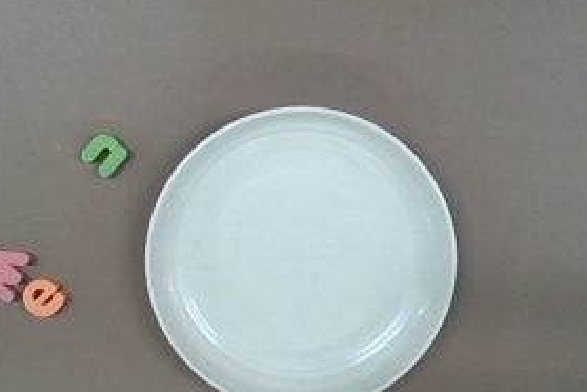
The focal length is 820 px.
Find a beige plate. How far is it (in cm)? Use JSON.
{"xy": [301, 258], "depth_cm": 53.7}
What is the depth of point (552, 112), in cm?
53.1
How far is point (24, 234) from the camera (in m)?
0.541
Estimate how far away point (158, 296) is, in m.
0.526
